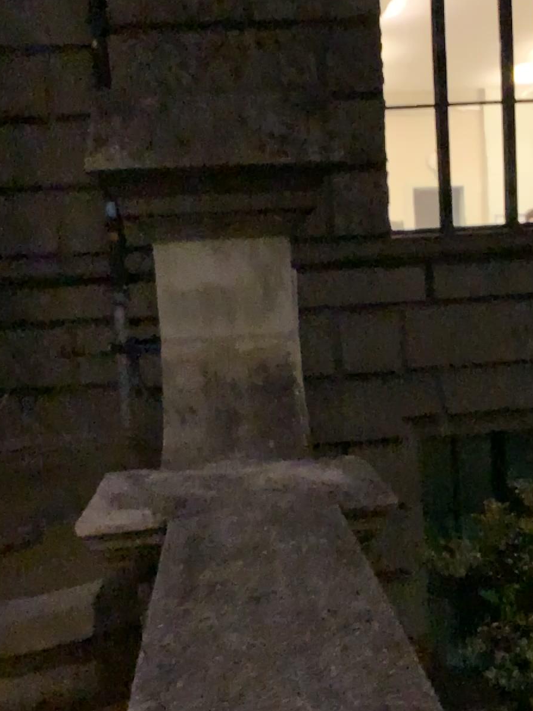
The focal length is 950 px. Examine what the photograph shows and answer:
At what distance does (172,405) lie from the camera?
2.72 m

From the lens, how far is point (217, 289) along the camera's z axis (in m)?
2.85

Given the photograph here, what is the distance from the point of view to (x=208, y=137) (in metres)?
2.80

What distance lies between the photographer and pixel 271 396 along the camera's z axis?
8.92ft

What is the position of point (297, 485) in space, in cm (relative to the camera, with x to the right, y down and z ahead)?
(6, 27, 197)

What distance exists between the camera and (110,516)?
1.99m

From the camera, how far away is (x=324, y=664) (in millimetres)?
1096

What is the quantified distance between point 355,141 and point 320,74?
12.2 inches

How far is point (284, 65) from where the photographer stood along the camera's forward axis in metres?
3.06

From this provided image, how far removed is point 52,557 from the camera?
241 centimetres

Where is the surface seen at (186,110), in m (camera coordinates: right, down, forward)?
(-0.24, -0.73, 2.90)

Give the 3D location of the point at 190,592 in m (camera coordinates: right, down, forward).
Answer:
(-0.11, 0.35, 1.42)

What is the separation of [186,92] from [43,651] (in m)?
1.71

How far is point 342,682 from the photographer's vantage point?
1.05 meters

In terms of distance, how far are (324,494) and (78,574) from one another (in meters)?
0.78
